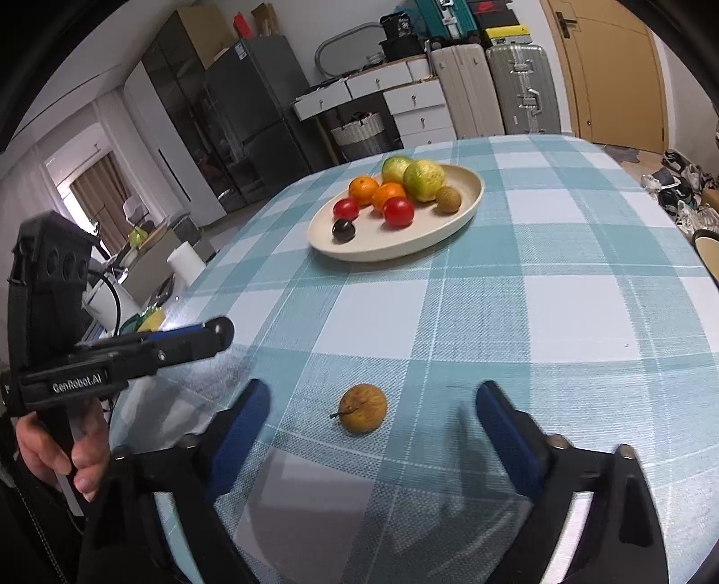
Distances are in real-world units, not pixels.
Q: How much distance lies between pixel [249, 321] and pixel [394, 484], point to point?
A: Estimated: 0.235 metres.
Q: Find the depth of pixel [224, 166].
A: 2.465 metres.
Q: What's the depth of pixel [394, 484] in this frame?
A: Close to 0.136 metres.
Q: How far away from the viewer does pixel [529, 160] sit?
A: About 0.345 metres.
Q: Identify whichever of pixel [529, 463] and pixel [358, 461] lies farther from the camera.
A: I'd go with pixel [358, 461].
Q: Not the pixel distance, the real one: how far is pixel [529, 160] from pixel [224, 166]?
A: Around 3.171 metres.
